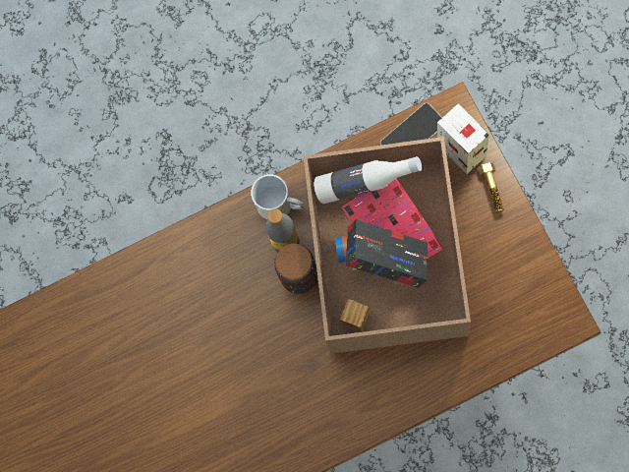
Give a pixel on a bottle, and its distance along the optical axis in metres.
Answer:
[280,229], 3.065 metres

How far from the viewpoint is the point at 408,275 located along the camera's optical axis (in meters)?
3.012

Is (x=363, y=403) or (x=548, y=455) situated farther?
(x=548, y=455)

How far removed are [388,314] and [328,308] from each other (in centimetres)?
13.1

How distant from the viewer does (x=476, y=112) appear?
10.743ft

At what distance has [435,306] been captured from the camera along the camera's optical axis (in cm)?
317.4

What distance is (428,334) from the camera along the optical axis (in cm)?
308.2

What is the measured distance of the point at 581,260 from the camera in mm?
3856

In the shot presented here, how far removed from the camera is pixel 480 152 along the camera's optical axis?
317.1 centimetres

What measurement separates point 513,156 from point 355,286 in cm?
92.1

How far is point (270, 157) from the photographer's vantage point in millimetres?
3990

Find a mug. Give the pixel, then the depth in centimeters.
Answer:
(272, 196), 326.1 centimeters

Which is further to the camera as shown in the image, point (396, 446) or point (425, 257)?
point (396, 446)

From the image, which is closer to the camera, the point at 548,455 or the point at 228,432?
the point at 228,432

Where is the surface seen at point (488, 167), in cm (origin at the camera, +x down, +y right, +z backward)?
(-15.0, 38.3, -321.0)

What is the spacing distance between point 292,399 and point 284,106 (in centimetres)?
112.1

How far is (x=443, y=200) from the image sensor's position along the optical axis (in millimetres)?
3229

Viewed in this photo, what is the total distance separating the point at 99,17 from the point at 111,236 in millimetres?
640

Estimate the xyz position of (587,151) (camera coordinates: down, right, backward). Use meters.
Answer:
(-0.225, 0.732, -3.924)
